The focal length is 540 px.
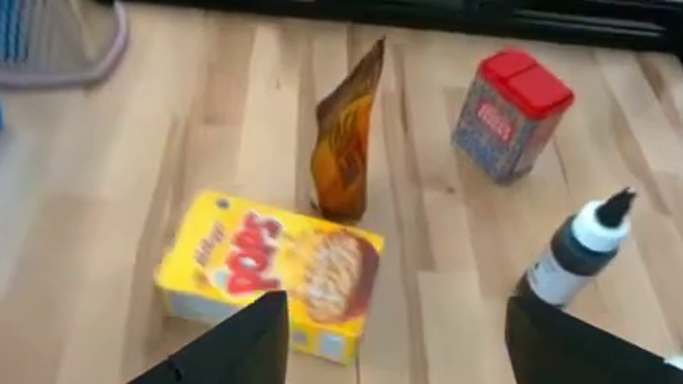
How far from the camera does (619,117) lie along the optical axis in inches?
19.84

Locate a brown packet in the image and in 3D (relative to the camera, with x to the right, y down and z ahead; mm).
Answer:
(347, 152), at (4, -25, 351)

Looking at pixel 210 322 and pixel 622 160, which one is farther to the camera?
pixel 622 160

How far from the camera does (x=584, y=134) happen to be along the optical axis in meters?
0.483

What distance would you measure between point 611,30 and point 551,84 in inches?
9.23

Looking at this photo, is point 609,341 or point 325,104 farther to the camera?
point 325,104

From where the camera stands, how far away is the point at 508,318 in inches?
4.20

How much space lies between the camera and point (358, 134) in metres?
0.357

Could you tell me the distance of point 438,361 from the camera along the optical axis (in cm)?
33.3

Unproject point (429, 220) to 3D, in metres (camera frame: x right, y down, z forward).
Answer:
(0.067, 0.021, 0.401)

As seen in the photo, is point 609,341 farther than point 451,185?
No

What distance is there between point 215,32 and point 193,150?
0.147m

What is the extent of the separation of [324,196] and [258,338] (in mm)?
285

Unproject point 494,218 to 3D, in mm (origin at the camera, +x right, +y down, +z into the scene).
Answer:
(118, 21, 410)

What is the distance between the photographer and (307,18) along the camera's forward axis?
1.754 feet

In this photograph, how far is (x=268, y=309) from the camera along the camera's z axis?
9.7 centimetres

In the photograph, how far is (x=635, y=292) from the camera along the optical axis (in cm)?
38.3

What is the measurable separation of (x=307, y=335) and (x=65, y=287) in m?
0.159
